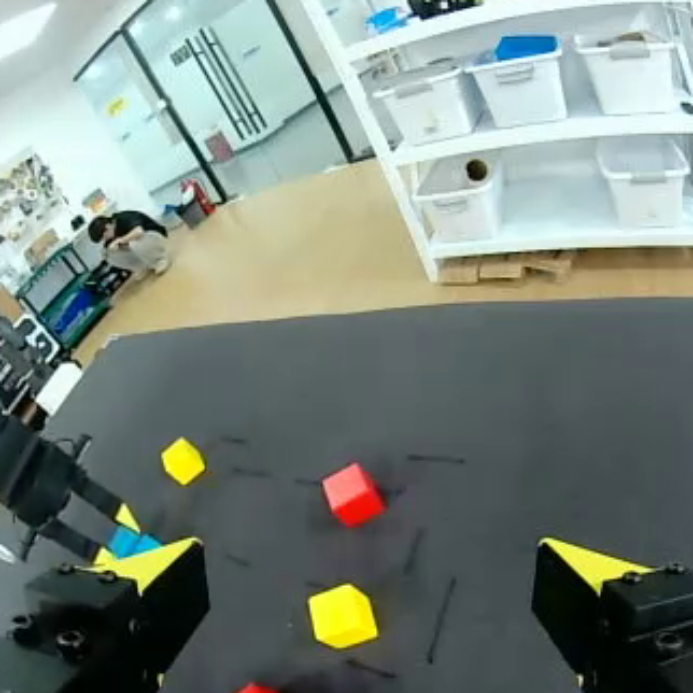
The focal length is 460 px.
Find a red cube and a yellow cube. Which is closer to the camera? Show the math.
Red cube: at (351, 493), depth ≈ 31.2 cm
Yellow cube: at (341, 612), depth ≈ 25.2 cm
Comparison: 25.2 < 31.2
Closer: yellow cube
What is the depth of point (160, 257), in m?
3.516
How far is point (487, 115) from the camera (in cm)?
132.9
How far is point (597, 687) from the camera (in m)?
0.066
